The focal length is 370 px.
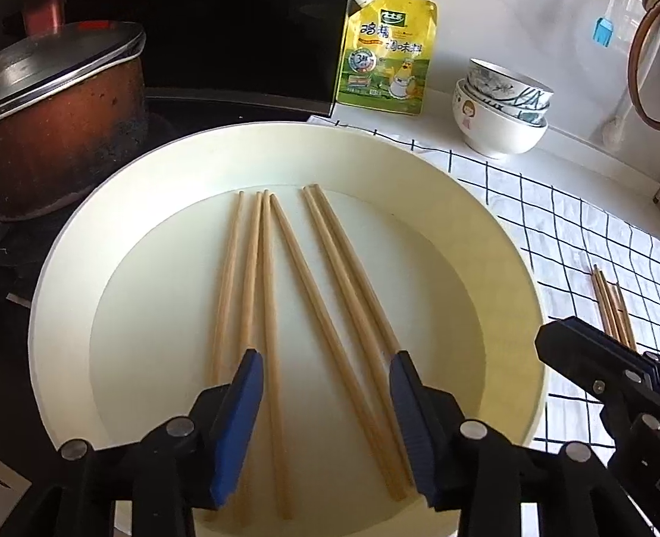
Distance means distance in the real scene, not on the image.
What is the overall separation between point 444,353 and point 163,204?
228 millimetres

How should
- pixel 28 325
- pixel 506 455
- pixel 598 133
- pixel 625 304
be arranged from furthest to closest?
pixel 598 133
pixel 625 304
pixel 28 325
pixel 506 455

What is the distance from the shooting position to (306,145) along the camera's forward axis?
0.919ft

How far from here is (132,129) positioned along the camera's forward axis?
233mm

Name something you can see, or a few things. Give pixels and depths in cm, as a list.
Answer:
- brown lidded pot (42, 130): 16.1 cm
- round cream tray (66, 279): 17.3 cm

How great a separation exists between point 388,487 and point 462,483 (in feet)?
0.40

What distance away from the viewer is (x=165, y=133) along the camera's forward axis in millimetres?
295

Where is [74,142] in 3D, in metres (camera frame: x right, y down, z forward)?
(-0.167, -0.082, 0.186)

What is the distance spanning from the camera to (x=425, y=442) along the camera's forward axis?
0.08m

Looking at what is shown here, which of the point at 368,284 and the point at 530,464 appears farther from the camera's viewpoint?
the point at 368,284

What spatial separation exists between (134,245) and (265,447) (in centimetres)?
17.1

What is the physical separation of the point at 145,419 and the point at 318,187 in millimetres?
220

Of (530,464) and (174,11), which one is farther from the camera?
(174,11)

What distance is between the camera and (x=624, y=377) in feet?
0.30

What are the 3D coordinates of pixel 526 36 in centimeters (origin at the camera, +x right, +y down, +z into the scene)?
(28.6, -33.5, 39.3)

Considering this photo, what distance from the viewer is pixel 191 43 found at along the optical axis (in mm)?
400

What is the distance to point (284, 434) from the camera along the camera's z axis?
0.588 ft

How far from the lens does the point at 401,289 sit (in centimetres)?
25.1
